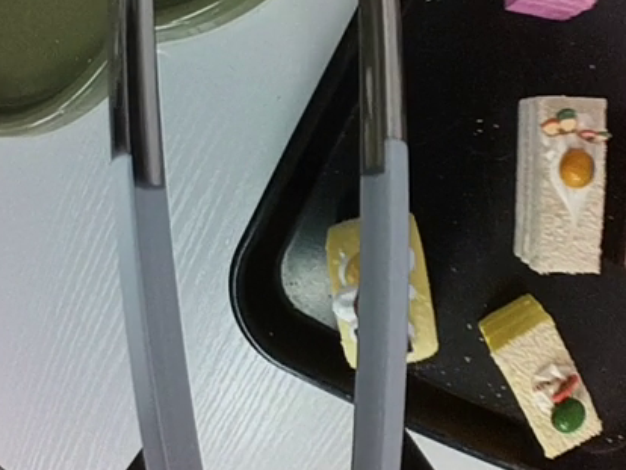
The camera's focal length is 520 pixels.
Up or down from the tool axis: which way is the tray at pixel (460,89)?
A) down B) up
B
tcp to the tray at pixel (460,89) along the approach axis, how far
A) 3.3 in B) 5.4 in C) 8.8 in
B
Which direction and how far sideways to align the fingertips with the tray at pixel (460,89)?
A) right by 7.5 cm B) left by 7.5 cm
A
